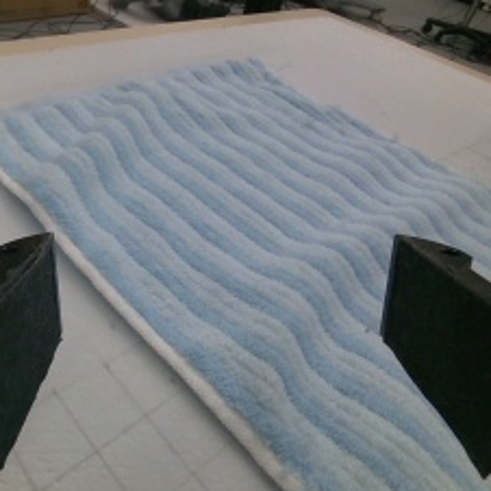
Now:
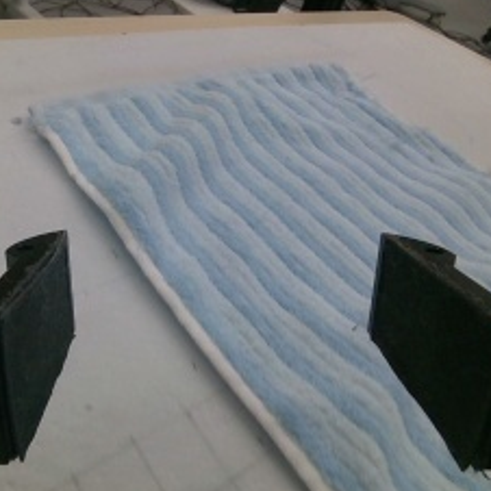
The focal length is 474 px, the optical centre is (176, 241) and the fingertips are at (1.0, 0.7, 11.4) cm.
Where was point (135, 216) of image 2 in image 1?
[55, 204]
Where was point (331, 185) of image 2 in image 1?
[245, 163]
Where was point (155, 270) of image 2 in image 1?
[74, 248]
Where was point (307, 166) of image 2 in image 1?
[222, 148]
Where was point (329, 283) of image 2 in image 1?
[240, 246]
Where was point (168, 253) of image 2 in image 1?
[87, 233]
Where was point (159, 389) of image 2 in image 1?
[78, 348]
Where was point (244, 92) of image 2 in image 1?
[162, 89]
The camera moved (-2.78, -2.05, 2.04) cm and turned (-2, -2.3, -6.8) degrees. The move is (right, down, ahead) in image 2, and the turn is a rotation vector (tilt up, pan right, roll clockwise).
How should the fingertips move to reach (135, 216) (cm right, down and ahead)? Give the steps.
Same point in image 1: (55, 204)
Lens distortion: small
With the camera's turn undone = (55, 204) rotated by (2, 2.3, 6.8) degrees = (81, 175)
Shift in x = 81 - 135 = -54 px
Pixels from centre = 81 - 176 = -95 px
Depth = (focal length * move right - pixels from centre * move ahead) / shift = (474 * (-2.78) - (-95) * 2.04) / (-54) = (-1317.72 - (-193.8)) / (-54) = -1123.92 / (-54) = 20.8 cm
Right of the camera = (x - centre x) * depth / focal length = (135 - 176) * 20.8 / 474 = -1.8 cm
Down from the camera = (y - centre y) * depth / focal length = (216 - 241) * 20.8 / 474 = -1.1 cm
From the fingertips = (right, down, depth) - fingertips = (-1.8, -1.1, 20.8) - (1.0, 0.7, 11.4) = (-2.8, -1.8, 9.4) cm
Between the fingers? no
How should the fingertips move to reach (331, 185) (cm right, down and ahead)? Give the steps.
Same point in image 1: (245, 163)
Lens distortion: small
With the camera's turn undone = (245, 163) rotated by (2, 2.3, 6.8) degrees = (275, 155)
Shift in x = 275 - 331 = -56 px
Pixels from centre = 275 - 176 = 99 px
Depth = (focal length * move right - pixels from centre * move ahead) / shift = (474 * (-2.78) - 99 * 2.04) / (-56) = (-1317.72 - 201.96) / (-56) = -1519.68 / (-56) = 27.1 cm
Right of the camera = (x - centre x) * depth / focal length = (331 - 176) * 27.1 / 474 = 8.9 cm
Down from the camera = (y - centre y) * depth / focal length = (185 - 241) * 27.1 / 474 = -3.2 cm
From the fingertips = (right, down, depth) - fingertips = (8.9, -3.2, 27.1) - (1.0, 0.7, 11.4) = (7.9, -3.9, 15.7) cm
Between the fingers? no
